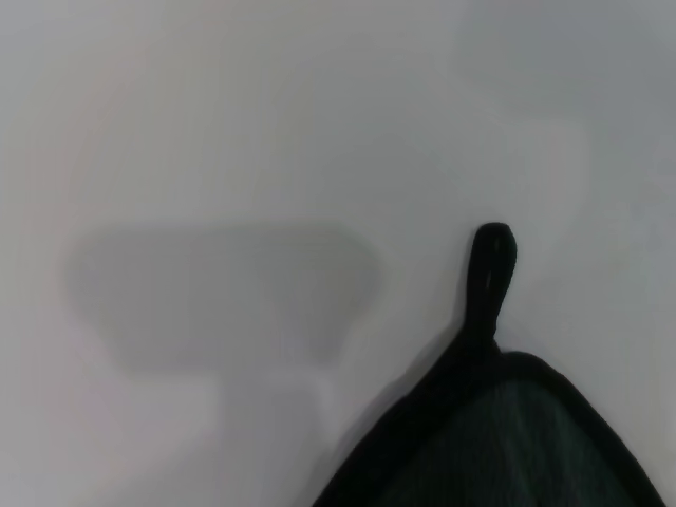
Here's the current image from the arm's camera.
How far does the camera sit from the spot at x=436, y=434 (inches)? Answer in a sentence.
Measured from the camera, the spot at x=436, y=434 is 8.3 inches away.
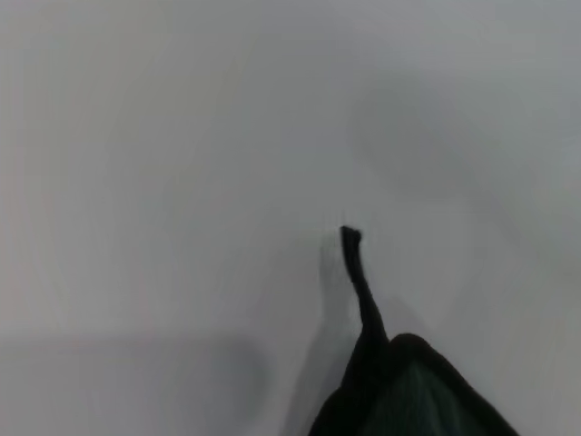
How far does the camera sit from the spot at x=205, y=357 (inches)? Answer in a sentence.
Measured from the camera, the spot at x=205, y=357 is 9.4 inches away.
